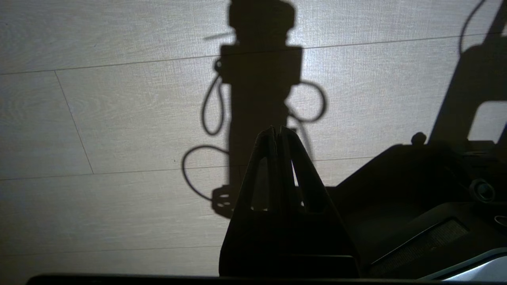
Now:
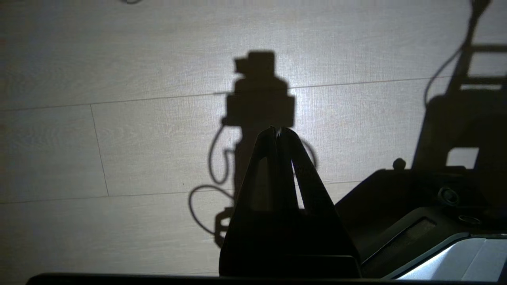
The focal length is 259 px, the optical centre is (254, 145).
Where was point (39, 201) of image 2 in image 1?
[18, 179]
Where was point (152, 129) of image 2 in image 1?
[132, 100]
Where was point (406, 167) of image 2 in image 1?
[426, 141]
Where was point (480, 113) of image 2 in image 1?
out of view
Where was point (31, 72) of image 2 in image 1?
out of view
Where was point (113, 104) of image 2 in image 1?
[82, 70]
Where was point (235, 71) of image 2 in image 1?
[228, 25]
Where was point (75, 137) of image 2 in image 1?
[44, 109]
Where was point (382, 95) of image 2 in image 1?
[409, 57]
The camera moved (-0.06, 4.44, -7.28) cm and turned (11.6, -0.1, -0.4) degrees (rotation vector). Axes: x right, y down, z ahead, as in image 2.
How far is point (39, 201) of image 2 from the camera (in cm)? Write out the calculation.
Same point in image 1: (18, 179)
Lens distortion: small
Corrected for the turn = (18, 179) rotated by (-11.6, 0.1, 0.4) degrees = (7, 233)
Shift in x = 7 - 39 = -32 px
Pixels from centre = 7 - 254 = -247 px
Depth = (focal length * move right - pixels from centre * move ahead) / shift = (259 * (-0.06) - (-247) * (-7.28)) / (-32) = (-15.54 - 1798.16) / (-32) = -1813.7 / (-32) = 56.7 cm
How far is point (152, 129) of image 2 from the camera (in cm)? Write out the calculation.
Same point in image 1: (132, 100)
Lens distortion: small
Corrected for the turn = (132, 100) rotated by (-11.6, 0.1, 0.4) degrees = (134, 152)
Shift in y = 152 - 129 = 23 px
Pixels from centre = 152 - 145 = 7 px
Depth = (focal length * move down - pixels from centre * move ahead) / shift = (259 * 4.44 - 7 * (-7.28)) / 23 = (1149.96 - (-50.96)) / 23 = 1200.92 / 23 = 52.2 cm
